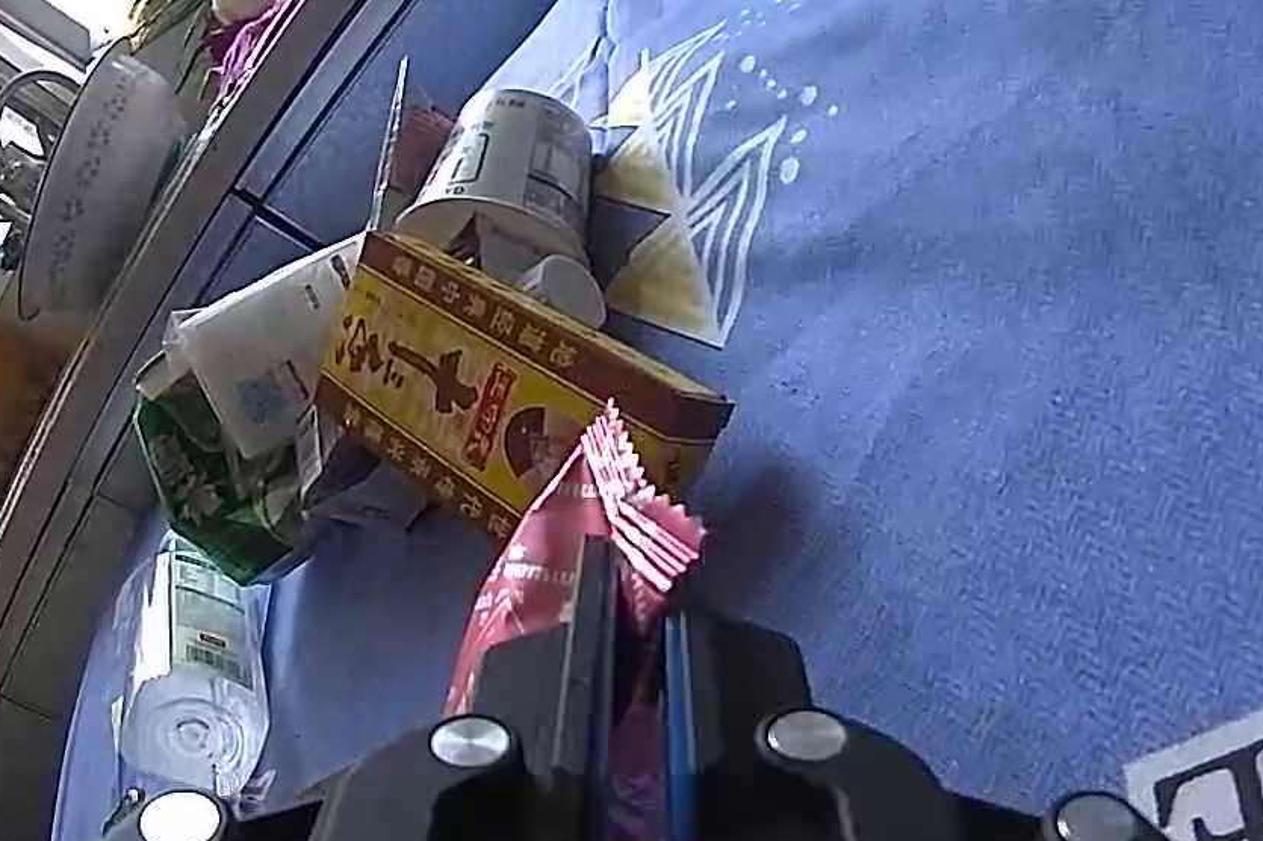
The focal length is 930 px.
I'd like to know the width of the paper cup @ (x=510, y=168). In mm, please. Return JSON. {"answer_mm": 53}
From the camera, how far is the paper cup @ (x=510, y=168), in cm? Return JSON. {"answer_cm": 29.8}
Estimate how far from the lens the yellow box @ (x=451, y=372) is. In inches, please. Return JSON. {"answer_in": 9.6}
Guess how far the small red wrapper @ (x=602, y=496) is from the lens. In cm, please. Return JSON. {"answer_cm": 13.1}
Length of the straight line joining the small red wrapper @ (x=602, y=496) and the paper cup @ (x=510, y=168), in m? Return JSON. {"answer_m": 0.188}
